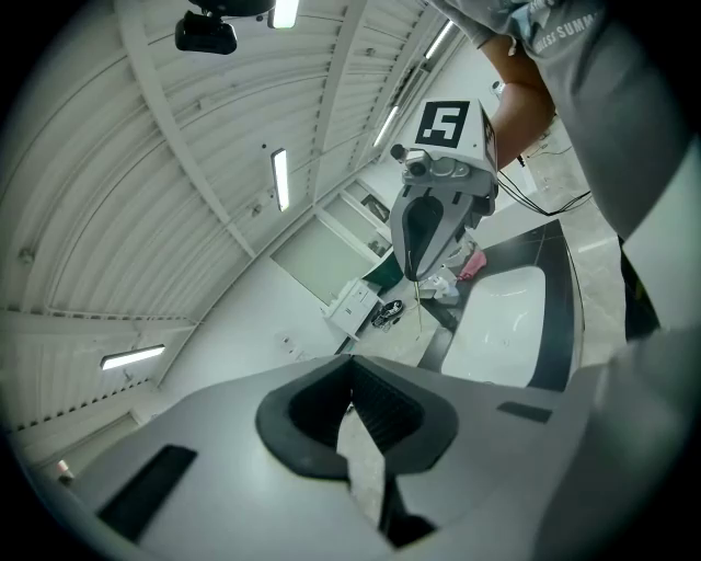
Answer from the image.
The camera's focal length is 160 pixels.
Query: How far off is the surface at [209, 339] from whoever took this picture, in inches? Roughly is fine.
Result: 103
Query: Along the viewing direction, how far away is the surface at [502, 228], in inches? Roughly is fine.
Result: 42
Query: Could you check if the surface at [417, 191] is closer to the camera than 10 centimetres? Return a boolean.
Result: False
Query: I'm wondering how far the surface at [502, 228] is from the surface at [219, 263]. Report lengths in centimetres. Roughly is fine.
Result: 380
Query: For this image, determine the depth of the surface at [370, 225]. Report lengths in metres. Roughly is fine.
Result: 4.40
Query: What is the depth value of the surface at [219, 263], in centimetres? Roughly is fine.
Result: 244
